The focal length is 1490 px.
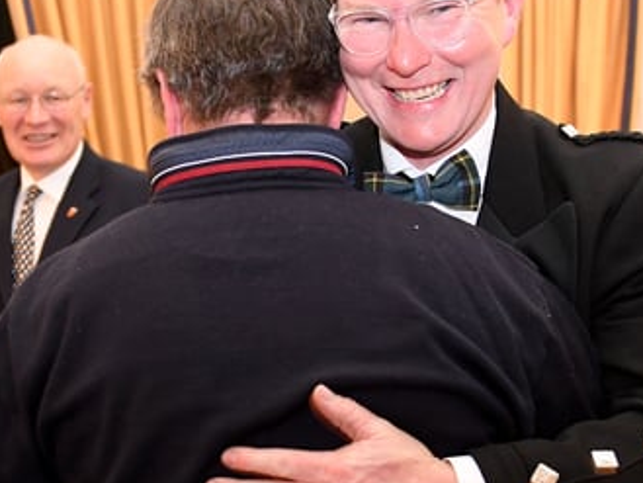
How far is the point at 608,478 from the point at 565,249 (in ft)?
0.83

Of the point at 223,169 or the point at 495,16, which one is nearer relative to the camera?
the point at 223,169

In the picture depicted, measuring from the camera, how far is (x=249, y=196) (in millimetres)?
1327

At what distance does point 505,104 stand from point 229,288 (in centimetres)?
53

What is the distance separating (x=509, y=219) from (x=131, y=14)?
3.97 metres

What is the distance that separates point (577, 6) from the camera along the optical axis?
4829mm

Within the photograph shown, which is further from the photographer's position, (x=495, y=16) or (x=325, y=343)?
(x=495, y=16)

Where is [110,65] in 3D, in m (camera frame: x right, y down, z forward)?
(-0.76, -0.63, 5.38)

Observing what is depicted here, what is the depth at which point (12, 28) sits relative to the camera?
5597 millimetres

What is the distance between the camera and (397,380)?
130 centimetres

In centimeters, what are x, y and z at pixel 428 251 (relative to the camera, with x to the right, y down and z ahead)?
(9, 1, 132)

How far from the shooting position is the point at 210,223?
1310mm

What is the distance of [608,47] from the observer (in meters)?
4.80

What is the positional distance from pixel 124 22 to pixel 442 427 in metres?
4.20

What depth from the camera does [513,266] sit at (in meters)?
1.40

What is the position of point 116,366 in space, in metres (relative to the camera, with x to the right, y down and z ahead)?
(-0.18, 0.11, 1.28)

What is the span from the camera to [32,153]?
3204 mm

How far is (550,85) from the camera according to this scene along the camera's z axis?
4842 millimetres

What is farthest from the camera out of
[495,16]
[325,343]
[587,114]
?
[587,114]

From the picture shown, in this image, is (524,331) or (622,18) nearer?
(524,331)

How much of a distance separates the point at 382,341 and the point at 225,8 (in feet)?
1.14

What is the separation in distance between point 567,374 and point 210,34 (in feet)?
1.52

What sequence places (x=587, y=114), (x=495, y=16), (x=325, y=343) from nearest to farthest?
(x=325, y=343)
(x=495, y=16)
(x=587, y=114)
